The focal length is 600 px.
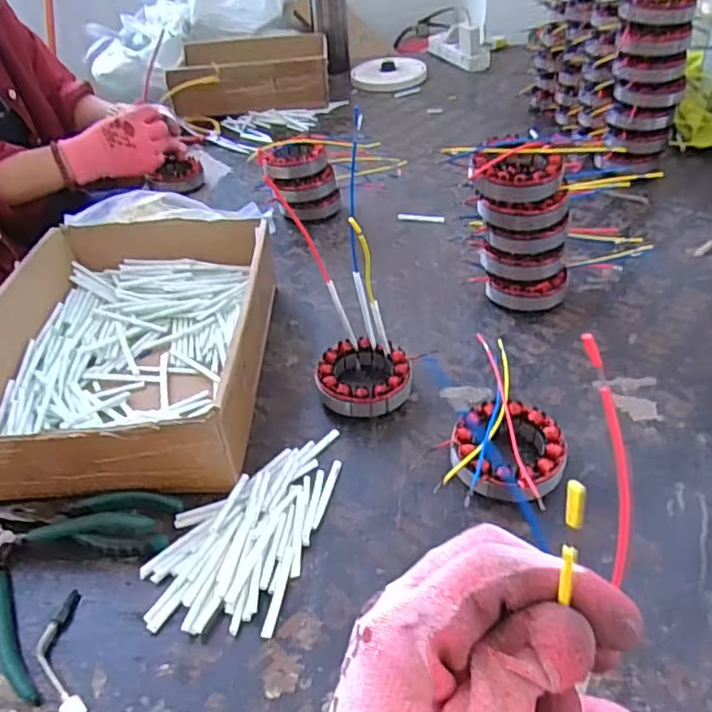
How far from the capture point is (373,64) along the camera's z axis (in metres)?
1.265

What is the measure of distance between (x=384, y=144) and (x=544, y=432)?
2.263 feet

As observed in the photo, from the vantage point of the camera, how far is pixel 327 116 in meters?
1.128

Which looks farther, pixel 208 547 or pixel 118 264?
pixel 118 264

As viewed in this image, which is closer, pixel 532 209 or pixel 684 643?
pixel 684 643

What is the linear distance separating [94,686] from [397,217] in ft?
2.082

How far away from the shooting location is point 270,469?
48.9 cm

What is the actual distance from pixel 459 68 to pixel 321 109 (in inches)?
13.89

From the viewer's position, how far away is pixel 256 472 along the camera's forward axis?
485 mm

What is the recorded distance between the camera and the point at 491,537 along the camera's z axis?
207 mm

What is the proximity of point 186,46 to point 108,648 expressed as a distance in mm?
1191

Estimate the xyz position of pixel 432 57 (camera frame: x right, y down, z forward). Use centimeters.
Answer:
(17.1, -66.3, 133.8)

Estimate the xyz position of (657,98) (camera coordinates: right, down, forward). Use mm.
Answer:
(390, -334, 781)

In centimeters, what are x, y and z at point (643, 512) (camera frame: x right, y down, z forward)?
(21.3, 11.6, 44.7)

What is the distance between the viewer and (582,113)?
906 millimetres

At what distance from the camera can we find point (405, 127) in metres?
1.067

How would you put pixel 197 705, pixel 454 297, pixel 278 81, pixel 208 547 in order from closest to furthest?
pixel 197 705 → pixel 208 547 → pixel 454 297 → pixel 278 81

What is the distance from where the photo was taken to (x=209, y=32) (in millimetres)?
1328

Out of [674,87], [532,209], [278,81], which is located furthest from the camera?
[278,81]

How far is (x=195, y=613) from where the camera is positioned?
0.405 meters

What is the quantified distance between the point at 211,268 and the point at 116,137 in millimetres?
270

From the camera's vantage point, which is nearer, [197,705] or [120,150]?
[197,705]

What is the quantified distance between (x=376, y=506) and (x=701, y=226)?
0.576 meters
